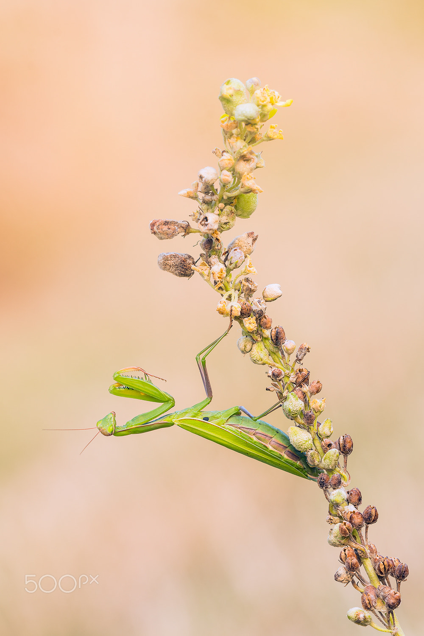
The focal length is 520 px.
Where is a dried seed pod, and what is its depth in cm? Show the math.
Pixel: (168, 228)
Edges: (150, 229), (189, 226)
Size in pixels = √((189 - 150)² + (229 - 226)²) = 39 px
Physical size ≈ 1.1 cm
Distance from the camera = focal length × physical size / size in pixels = 520 × 1.1 / 39 = 14.7 cm
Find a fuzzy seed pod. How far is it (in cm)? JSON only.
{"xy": [232, 95], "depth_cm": 13.4}
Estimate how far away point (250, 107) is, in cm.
13.2
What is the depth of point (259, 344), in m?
0.151
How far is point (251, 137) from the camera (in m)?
0.139
